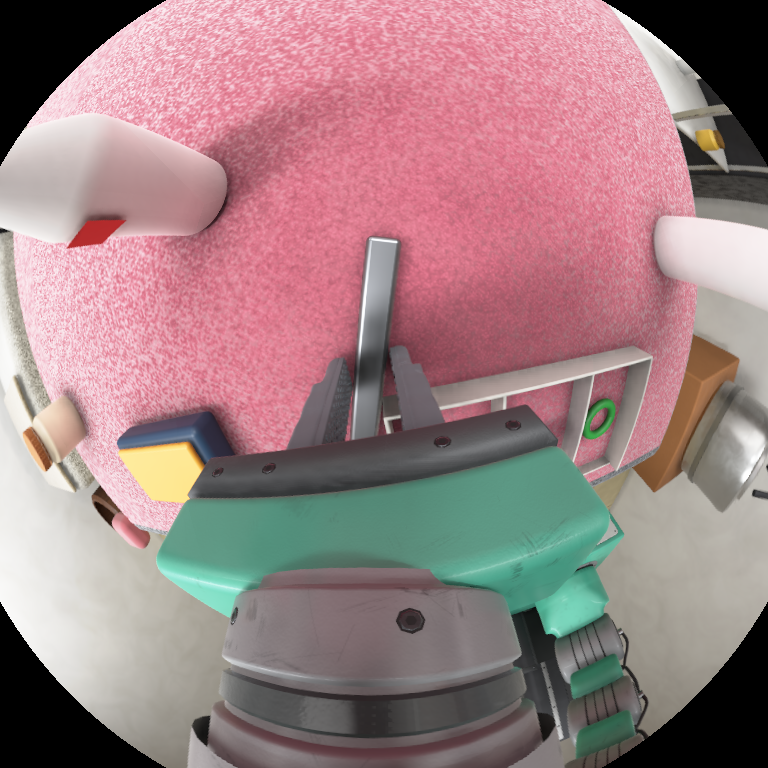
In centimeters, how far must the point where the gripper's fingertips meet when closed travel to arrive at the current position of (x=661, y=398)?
38.3

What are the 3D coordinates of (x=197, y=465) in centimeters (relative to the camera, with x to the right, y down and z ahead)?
(-15.2, 6.7, 17.3)

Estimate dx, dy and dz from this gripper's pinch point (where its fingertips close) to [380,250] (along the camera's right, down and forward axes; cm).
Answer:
(0.7, -6.8, -4.0)

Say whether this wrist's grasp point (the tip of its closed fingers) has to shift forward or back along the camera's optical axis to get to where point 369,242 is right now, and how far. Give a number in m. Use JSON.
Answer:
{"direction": "back", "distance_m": 0.042}

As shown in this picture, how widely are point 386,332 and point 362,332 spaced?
0.01 m

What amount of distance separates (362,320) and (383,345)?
0.02 metres

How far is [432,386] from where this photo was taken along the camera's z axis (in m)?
0.20

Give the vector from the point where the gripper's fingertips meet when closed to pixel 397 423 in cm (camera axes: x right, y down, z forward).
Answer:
(2.0, 4.3, 2.4)

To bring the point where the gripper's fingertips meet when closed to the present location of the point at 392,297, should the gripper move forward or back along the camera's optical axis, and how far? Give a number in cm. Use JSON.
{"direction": "back", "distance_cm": 2.6}

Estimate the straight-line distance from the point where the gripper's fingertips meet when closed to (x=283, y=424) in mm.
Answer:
89

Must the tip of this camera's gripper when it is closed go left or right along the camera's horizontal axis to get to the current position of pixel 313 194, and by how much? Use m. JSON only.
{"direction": "left", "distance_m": 0.035}

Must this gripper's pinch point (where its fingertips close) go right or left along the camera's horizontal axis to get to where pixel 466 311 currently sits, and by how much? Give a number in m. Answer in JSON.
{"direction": "right", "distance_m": 0.066}

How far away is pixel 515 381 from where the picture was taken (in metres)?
0.18

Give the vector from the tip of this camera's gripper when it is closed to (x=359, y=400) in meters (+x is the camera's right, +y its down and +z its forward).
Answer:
(-0.008, 0.023, 0.004)

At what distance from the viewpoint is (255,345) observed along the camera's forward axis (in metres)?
0.18

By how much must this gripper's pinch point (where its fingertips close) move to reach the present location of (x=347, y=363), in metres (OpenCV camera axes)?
(-0.016, -0.003, 0.001)

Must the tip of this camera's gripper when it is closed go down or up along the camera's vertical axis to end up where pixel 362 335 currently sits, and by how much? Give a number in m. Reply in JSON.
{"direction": "up", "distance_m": 0.020}

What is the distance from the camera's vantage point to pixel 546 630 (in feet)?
0.89

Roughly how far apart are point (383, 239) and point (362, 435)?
0.14 m

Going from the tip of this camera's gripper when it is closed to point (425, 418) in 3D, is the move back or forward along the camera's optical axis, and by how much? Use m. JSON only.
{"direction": "back", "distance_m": 0.088}
